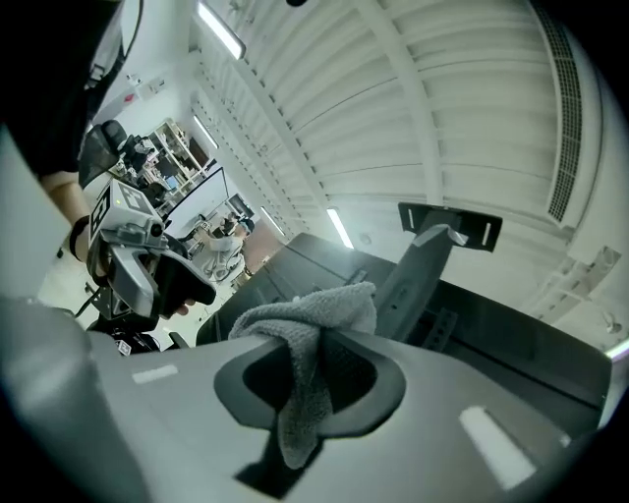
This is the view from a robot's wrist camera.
Let me know the depth of the cloth near x=307, y=330.
3.5 inches

Range to the surface at x=221, y=137?
133.9 inches

i need the depth for the surface at x=255, y=351
2.5 inches

